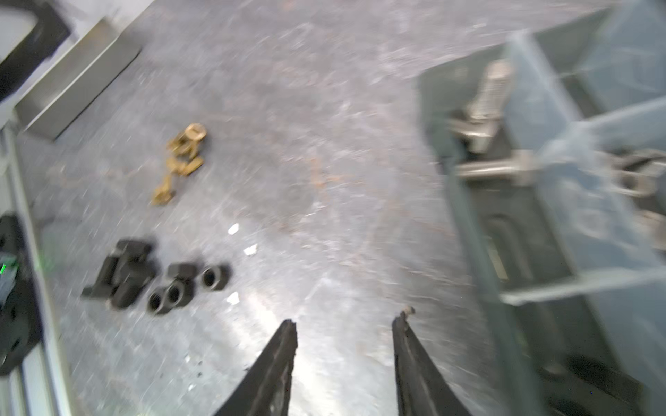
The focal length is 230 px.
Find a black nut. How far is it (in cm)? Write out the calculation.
Pixel: (213, 276)
Edge pixels: (199, 277), (229, 277)
Size in pixels = 229 - 199 = 30 px
Actual size: about 2.6 cm
Distance from the camera = focal length * actual size / size in pixels = 230 * 2.6 / 30 = 19.9 cm
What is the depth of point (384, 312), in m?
0.174
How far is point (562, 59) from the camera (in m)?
0.181
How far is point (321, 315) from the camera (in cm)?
18.5
